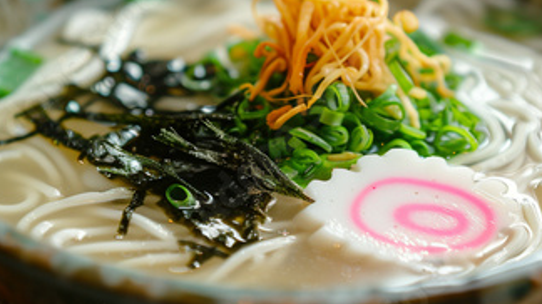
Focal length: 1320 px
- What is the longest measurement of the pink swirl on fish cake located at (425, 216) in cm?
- 3 centimetres
